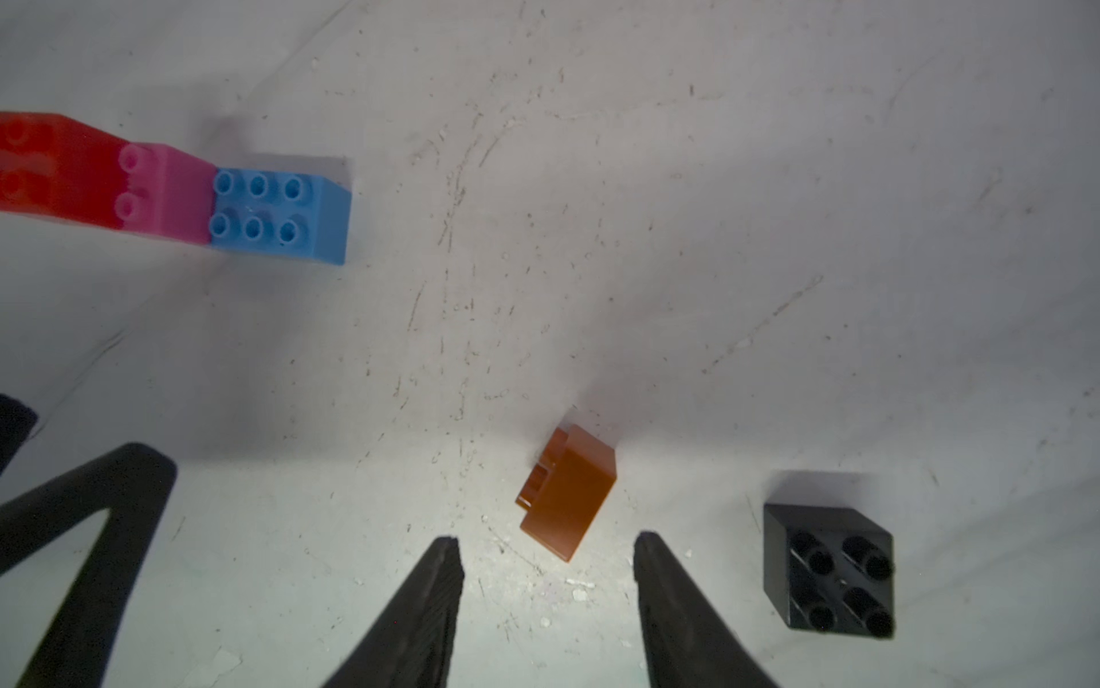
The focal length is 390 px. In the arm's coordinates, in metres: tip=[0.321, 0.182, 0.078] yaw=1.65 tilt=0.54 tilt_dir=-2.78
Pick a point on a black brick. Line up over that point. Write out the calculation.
Black brick: at (829, 569)
Where the gripper would land: (561, 507)
Error right in the image ≈ 0.084 m
Error up in the image ≈ -0.017 m
Image right, in the arm's axes = (cos(yaw), sin(yaw)) = (cos(1.65), sin(1.65)) = (-0.079, 0.997)
Image up, in the arm's axes = (-sin(yaw), cos(yaw)) = (-0.997, -0.079)
Move = error right * image right + error up * image up = 0.084 * (-0.079, 0.997) + (-0.017) * (-0.997, -0.079) = (0.010, 0.085) m
Goal = tip + move = (0.321, 0.182) + (0.010, 0.085) = (0.331, 0.267) m
Length of the move = sqrt(0.010^2 + 0.085^2) = 0.086 m
Already lined up (within 0.02 m)? 0.086 >= 0.02, so no
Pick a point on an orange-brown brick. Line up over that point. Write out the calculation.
Orange-brown brick: at (568, 491)
Where the gripper would land: (561, 507)
Error right in the image ≈ 0.001 m
Error up in the image ≈ 0.005 m
Image right, in the arm's axes = (cos(yaw), sin(yaw)) = (cos(1.65), sin(1.65)) = (-0.079, 0.997)
Image up, in the arm's axes = (-sin(yaw), cos(yaw)) = (-0.997, -0.079)
Move = error right * image right + error up * image up = 0.001 * (-0.079, 0.997) + 0.005 * (-0.997, -0.079) = (-0.005, 0.001) m
Goal = tip + move = (0.321, 0.182) + (-0.005, 0.001) = (0.316, 0.183) m
Length of the move = sqrt((-0.005)^2 + 0.001^2) = 0.005 m
Already lined up (within 0.02 m)? 0.005 < 0.02, so yes
